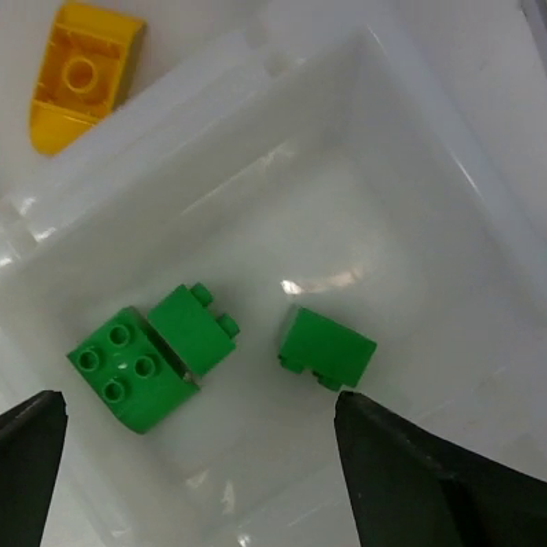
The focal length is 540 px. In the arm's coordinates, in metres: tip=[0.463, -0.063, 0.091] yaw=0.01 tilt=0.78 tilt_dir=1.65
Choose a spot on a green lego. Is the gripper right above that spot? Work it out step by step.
Green lego: pixel (322, 347)
Going straight down, the gripper lands at: (209, 371)
Offset right in the image ~ 0.043 m
Offset up in the image ~ 0.009 m
Image right, in the arm's axes = (cos(yaw), sin(yaw)) = (cos(0.01), sin(0.01)) = (1.000, 0.010)
Image up, in the arm's axes = (-sin(yaw), cos(yaw)) = (-0.010, 1.000)
Move = offset right * image right + offset up * image up = 0.043 * (1.000, 0.010) + 0.009 * (-0.010, 1.000) = (0.043, 0.009) m
Goal = tip + move = (0.463, -0.063) + (0.043, 0.009) = (0.506, -0.054) m
Distance to move = sqrt(0.043**2 + 0.009**2) = 0.044 m
Lined up (within 0.02 m)? 0.044 >= 0.02, so no
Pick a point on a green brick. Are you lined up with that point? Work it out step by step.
Green brick: pixel (199, 337)
Going straight down, the gripper lands at: (209, 371)
Offset right in the image ~ -0.003 m
Offset up in the image ~ 0.013 m
Image right, in the arm's axes = (cos(yaw), sin(yaw)) = (cos(0.01), sin(0.01)) = (1.000, 0.010)
Image up, in the arm's axes = (-sin(yaw), cos(yaw)) = (-0.010, 1.000)
Move = offset right * image right + offset up * image up = -0.003 * (1.000, 0.010) + 0.013 * (-0.010, 1.000) = (-0.003, 0.013) m
Goal = tip + move = (0.463, -0.063) + (-0.003, 0.013) = (0.460, -0.050) m
Distance to move = sqrt((-0.003)**2 + 0.013**2) = 0.013 m
Lined up (within 0.02 m)? 0.013 < 0.02, so yes
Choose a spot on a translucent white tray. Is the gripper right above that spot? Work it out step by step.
Translucent white tray: pixel (301, 165)
Going straight down, the gripper lands at: (209, 371)
Offset right in the image ~ 0.038 m
Offset up in the image ~ 0.082 m
Image right, in the arm's axes = (cos(yaw), sin(yaw)) = (cos(0.01), sin(0.01)) = (1.000, 0.010)
Image up, in the arm's axes = (-sin(yaw), cos(yaw)) = (-0.010, 1.000)
Move = offset right * image right + offset up * image up = 0.038 * (1.000, 0.010) + 0.082 * (-0.010, 1.000) = (0.037, 0.082) m
Goal = tip + move = (0.463, -0.063) + (0.037, 0.082) = (0.500, 0.019) m
Distance to move = sqrt(0.037**2 + 0.082**2) = 0.090 m
Lined up (within 0.02 m)? 0.090 >= 0.02, so no
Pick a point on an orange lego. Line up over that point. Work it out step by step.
Orange lego: pixel (90, 58)
Going straight down, the gripper lands at: (209, 371)
Offset right in the image ~ -0.047 m
Offset up in the image ~ 0.122 m
Image right, in the arm's axes = (cos(yaw), sin(yaw)) = (cos(0.01), sin(0.01)) = (1.000, 0.010)
Image up, in the arm's axes = (-sin(yaw), cos(yaw)) = (-0.010, 1.000)
Move = offset right * image right + offset up * image up = -0.047 * (1.000, 0.010) + 0.122 * (-0.010, 1.000) = (-0.048, 0.122) m
Goal = tip + move = (0.463, -0.063) + (-0.048, 0.122) = (0.415, 0.059) m
Distance to move = sqrt((-0.048)**2 + 0.122**2) = 0.131 m
Lined up before the move (within 0.02 m)? 0.131 >= 0.02, so no
